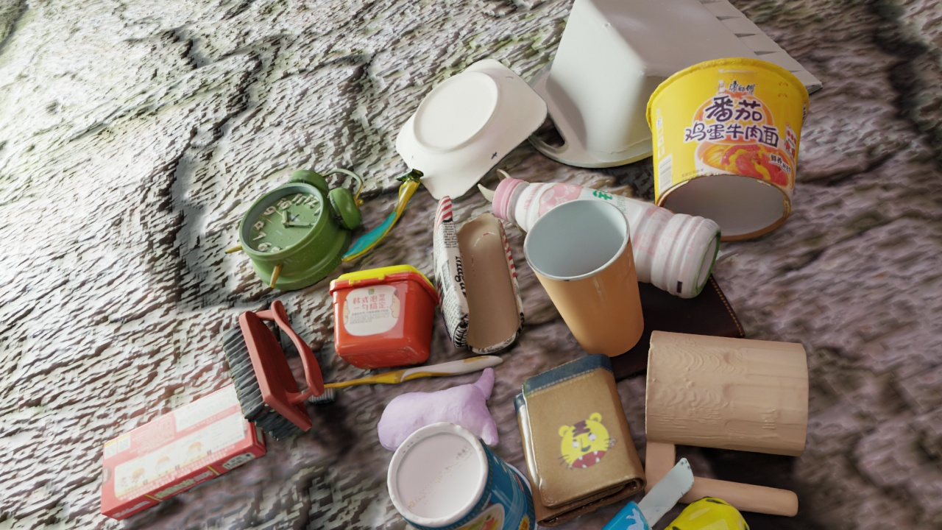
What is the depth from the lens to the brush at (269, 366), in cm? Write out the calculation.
Opposite edges: (249, 310), (292, 434)
Physical span across the view ~ 12.3 cm
Span in pixels = sqrt((292 - 249)**2 + (434 - 310)**2) = 131 px
Focal length ~ 680 px
Depth = focal length * physical span / span in pixels = 680 * 12.3 / 131 = 63.8 cm
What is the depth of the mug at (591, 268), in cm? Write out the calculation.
Opposite edges: (590, 199), (590, 353)
Physical span across the view ~ 12.2 cm
Span in pixels = 353 - 199 = 154 px
Depth = focal length * physical span / span in pixels = 680 * 12.2 / 154 = 53.9 cm
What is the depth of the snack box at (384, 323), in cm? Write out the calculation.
Opposite edges: (332, 300), (439, 300)
Physical span across the view ~ 9.9 cm
Span in pixels = 439 - 332 = 107 px
Depth = focal length * physical span / span in pixels = 680 * 9.9 / 107 = 62.9 cm
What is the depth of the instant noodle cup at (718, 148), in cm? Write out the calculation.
Opposite edges: (727, 58), (727, 241)
Physical span across the view ~ 16.0 cm
Span in pixels = 241 - 58 = 183 px
Depth = focal length * physical span / span in pixels = 680 * 16.0 / 183 = 59.5 cm
